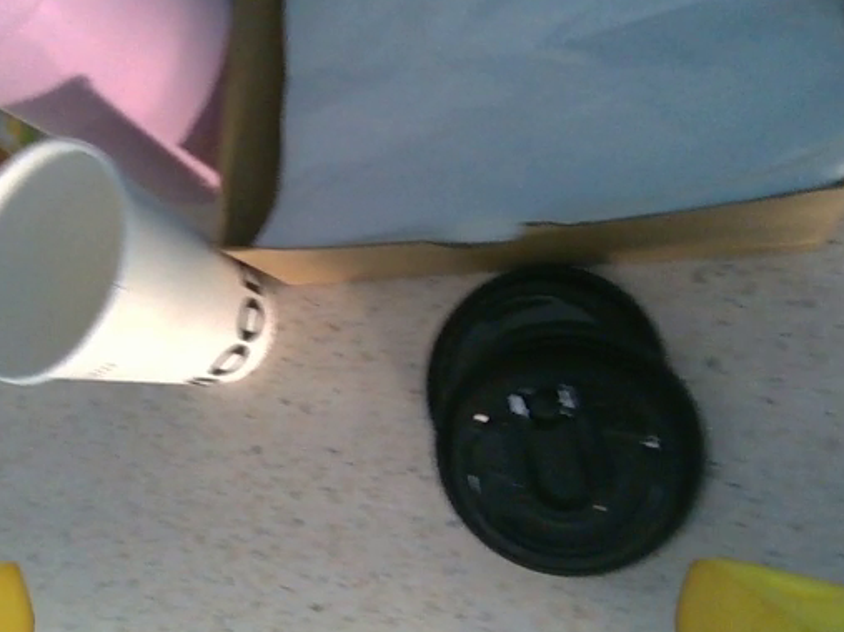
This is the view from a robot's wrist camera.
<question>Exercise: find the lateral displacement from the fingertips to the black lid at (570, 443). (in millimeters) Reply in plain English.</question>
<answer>Measured left/right from the fingertips, the black lid at (570, 443) sits 71 millimeters to the right.</answer>
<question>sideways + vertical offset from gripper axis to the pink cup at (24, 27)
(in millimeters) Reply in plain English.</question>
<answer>The sideways and vertical offset from the gripper's axis to the pink cup at (24, 27) is 108 millimeters to the left and 75 millimeters up.</answer>
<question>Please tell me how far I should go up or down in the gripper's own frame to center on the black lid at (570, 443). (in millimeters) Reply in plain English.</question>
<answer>The gripper's vertical error to the black lid at (570, 443), expressed in its own frame, is 45 millimeters down.</answer>
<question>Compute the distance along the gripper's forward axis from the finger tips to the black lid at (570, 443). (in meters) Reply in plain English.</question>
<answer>Depth-wise, along the approach, the black lid at (570, 443) lies in front of the fingers by 0.11 meters.</answer>
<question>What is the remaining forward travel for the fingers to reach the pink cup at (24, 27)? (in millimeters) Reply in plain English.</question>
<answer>To be level with the pink cup at (24, 27), the gripper must still advance 172 millimeters.</answer>
